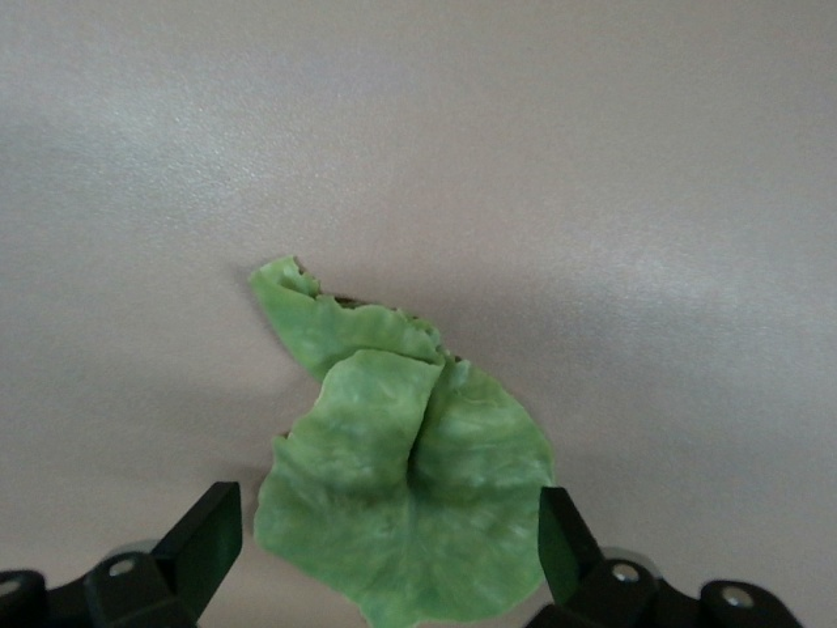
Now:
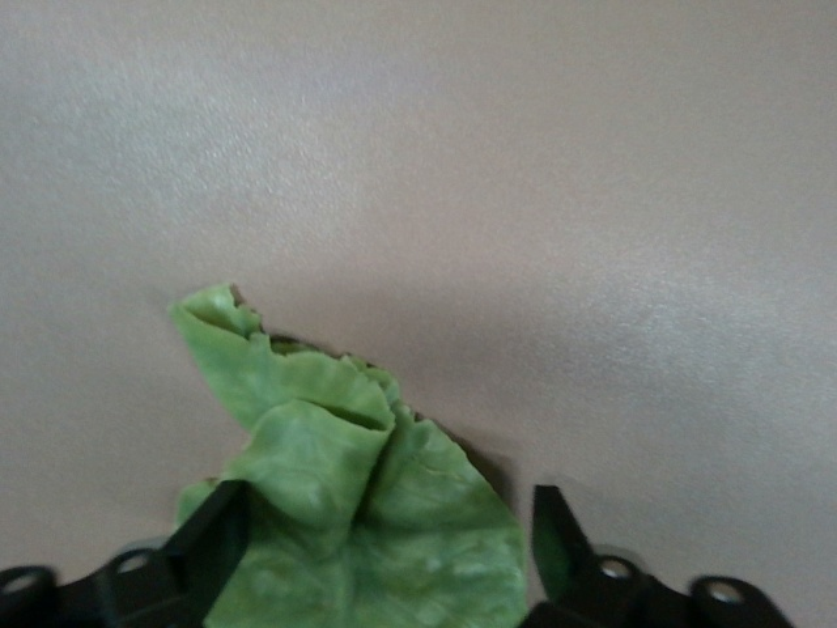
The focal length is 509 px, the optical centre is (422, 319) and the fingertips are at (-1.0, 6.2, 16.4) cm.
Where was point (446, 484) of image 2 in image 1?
[486, 410]
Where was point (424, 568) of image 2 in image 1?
[470, 484]
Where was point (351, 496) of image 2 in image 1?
[412, 426]
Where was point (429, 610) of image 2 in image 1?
[480, 516]
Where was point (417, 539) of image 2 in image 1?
[464, 460]
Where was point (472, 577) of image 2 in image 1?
[511, 488]
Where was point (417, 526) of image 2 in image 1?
[464, 447]
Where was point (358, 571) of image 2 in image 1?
[417, 490]
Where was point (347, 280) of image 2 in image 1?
[387, 246]
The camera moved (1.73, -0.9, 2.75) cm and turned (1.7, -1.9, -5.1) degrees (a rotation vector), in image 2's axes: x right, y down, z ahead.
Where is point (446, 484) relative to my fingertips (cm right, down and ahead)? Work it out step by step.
Match in image 1: (486, 410)
Lens distortion: small
Corrected for the turn = (486, 410) rotated by (-1.7, 1.9, 5.1) degrees = (495, 432)
Parallax in y = 432 - 484 = -52 px
Pixels from centre = 432 - 319 = 113 px
Depth = (focal length * move down - pixels from centre * move ahead) / parallax = (509 * (-0.9) - 113 * 2.75) / (-52) = (-458.1 - 310.75) / (-52) = -768.85 / (-52) = 14.8 cm
Right of the camera = (x - centre x) * depth / focal length = (446 - 422) * 14.8 / 509 = 0.7 cm
Down from the camera = (y - centre y) * depth / focal length = (484 - 319) * 14.8 / 509 = 4.8 cm
Offset = (right, down, depth) - fingertips = (0.7, 4.8, 14.8) - (-1.0, 6.2, 16.4) = (1.7, -1.4, -1.6) cm
If I closed now, would that point be between the fingertips? maybe
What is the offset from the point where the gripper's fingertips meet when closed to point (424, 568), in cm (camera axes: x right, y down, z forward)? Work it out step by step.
Match in image 1: (470, 484)
Lens distortion: small
Corrected for the turn = (470, 484) rotated by (-1.7, 1.9, 5.1) degrees = (472, 506)
Parallax in y = 506 - 568 = -62 px
Pixels from centre = 506 - 319 = 187 px
Depth = (focal length * move down - pixels from centre * move ahead) / parallax = (509 * (-0.9) - 187 * 2.75) / (-62) = (-458.1 - 514.25) / (-62) = -972.35 / (-62) = 15.7 cm
Right of the camera = (x - centre x) * depth / focal length = (424 - 422) * 15.7 / 509 = 0.1 cm
Down from the camera = (y - centre y) * depth / focal length = (568 - 319) * 15.7 / 509 = 7.7 cm
Offset = (right, down, depth) - fingertips = (0.1, 7.7, 15.7) - (-1.0, 6.2, 16.4) = (1.1, 1.5, -0.7) cm
If I closed now, would that point be between the fingertips? maybe
